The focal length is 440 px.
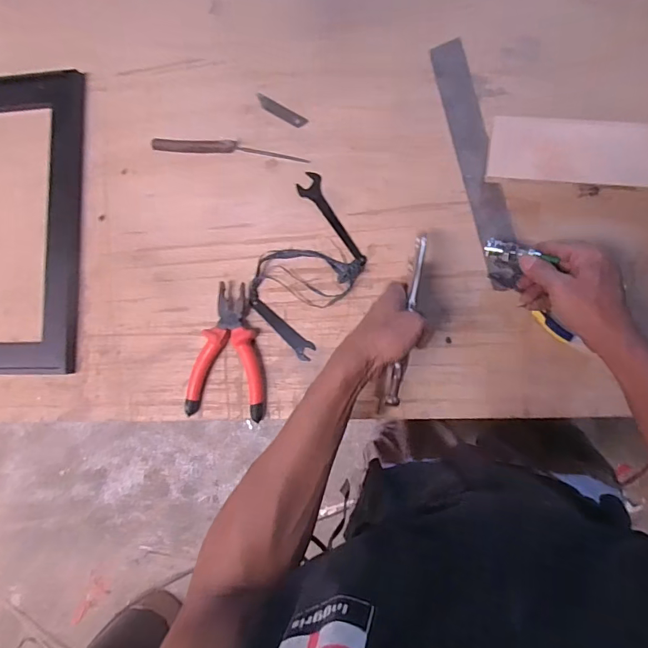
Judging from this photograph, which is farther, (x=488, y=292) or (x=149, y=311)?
(x=149, y=311)

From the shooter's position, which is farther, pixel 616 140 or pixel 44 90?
pixel 44 90

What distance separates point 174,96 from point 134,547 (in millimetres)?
1354

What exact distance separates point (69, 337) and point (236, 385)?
0.849 ft

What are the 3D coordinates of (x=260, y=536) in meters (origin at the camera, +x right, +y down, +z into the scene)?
(-0.053, 0.178, 0.374)

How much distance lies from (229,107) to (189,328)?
1.052 ft

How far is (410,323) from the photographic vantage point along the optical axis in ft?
1.44

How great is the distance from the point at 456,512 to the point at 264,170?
49.4 cm

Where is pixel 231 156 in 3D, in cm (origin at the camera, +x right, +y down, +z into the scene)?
(-13.2, -23.8, 63.3)

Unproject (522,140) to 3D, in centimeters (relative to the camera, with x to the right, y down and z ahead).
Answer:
(25.2, -23.3, 56.6)

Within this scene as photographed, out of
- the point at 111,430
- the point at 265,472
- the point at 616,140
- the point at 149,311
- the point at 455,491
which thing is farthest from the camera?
the point at 111,430

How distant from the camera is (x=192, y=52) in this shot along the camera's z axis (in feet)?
2.14

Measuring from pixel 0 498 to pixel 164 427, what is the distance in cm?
67.3

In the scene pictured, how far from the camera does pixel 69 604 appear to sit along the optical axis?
144.5 centimetres

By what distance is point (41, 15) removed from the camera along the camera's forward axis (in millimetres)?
684

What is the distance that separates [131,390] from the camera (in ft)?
2.06

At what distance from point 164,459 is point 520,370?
1.22 metres

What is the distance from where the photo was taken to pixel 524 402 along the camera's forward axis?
0.56m

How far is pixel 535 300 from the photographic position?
516 millimetres

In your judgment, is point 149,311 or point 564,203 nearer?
point 564,203

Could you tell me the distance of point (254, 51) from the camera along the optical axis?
64.9cm

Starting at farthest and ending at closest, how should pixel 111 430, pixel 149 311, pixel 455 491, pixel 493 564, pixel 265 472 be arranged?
1. pixel 111 430
2. pixel 149 311
3. pixel 455 491
4. pixel 265 472
5. pixel 493 564

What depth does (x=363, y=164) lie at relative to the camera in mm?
615
